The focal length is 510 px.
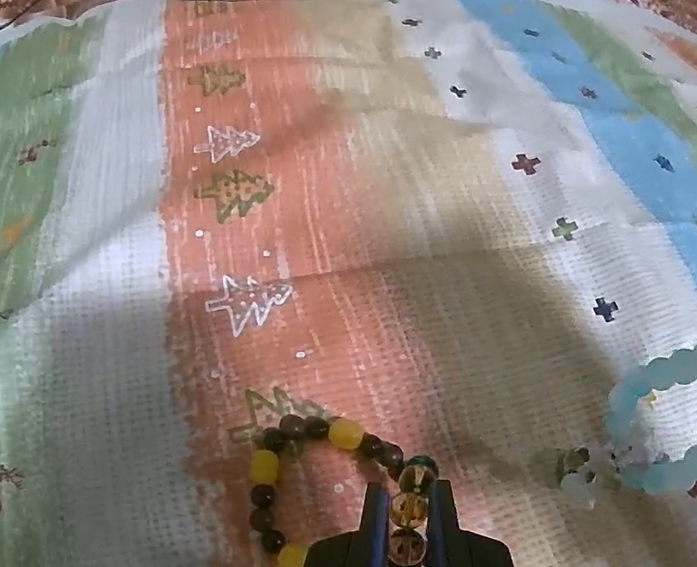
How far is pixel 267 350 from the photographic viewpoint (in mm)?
231

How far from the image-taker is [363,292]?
0.254 m

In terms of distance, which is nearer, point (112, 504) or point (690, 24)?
point (112, 504)

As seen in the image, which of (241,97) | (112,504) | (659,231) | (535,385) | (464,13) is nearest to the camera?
(112,504)

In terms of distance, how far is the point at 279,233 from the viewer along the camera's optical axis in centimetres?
27.4

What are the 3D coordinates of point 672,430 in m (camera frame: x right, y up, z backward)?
(0.169, -0.071, -0.221)

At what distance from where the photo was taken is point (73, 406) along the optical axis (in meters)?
0.205

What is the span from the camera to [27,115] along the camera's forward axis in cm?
33.4

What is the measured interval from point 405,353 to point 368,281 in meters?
0.044

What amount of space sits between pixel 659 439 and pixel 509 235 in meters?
0.144

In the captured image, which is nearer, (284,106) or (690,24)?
(284,106)

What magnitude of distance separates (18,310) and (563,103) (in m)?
0.402

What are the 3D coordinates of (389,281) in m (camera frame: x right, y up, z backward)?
(0.021, 0.001, -0.260)

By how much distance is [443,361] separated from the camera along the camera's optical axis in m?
0.235

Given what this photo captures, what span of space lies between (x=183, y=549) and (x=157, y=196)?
0.188 meters

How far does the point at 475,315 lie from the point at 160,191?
191 mm

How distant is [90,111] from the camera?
33.3 cm

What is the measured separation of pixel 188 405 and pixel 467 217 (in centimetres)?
18.6

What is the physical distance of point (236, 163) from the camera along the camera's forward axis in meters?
0.300

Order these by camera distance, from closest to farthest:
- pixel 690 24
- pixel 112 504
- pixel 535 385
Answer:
pixel 112 504
pixel 535 385
pixel 690 24

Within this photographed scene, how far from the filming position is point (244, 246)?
0.266 m

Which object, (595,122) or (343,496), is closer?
(343,496)

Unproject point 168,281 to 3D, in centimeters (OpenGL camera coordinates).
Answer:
(-9.0, 0.4, -24.7)
